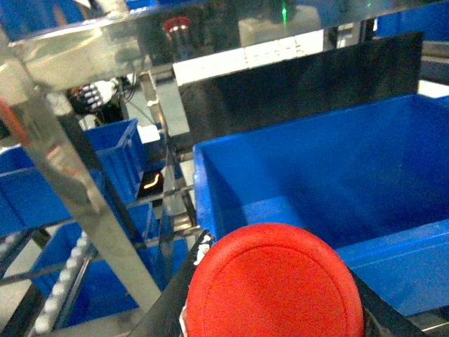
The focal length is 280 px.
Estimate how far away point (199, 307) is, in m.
0.06
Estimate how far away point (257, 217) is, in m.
0.59
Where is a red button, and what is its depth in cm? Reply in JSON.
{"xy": [273, 281], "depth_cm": 6.4}
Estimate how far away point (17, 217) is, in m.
0.76
